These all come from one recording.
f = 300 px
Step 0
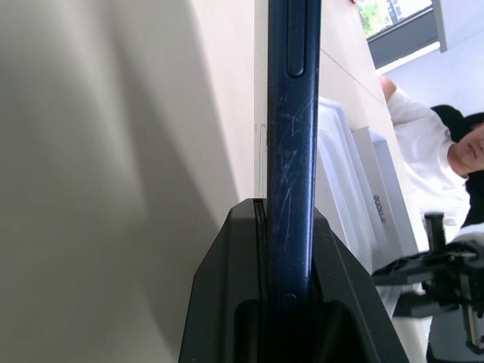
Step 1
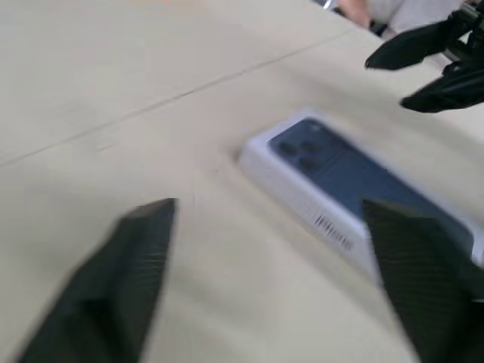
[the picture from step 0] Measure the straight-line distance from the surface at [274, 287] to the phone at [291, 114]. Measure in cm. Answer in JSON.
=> {"value_cm": 3.5}
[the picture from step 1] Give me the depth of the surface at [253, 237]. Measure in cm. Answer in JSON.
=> {"value_cm": 19.1}
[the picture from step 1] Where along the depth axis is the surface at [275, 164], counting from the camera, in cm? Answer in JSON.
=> {"value_cm": 21.4}
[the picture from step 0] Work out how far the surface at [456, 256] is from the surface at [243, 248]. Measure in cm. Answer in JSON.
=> {"value_cm": 24.7}
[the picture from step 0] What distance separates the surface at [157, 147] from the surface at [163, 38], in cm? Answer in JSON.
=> {"value_cm": 5.2}
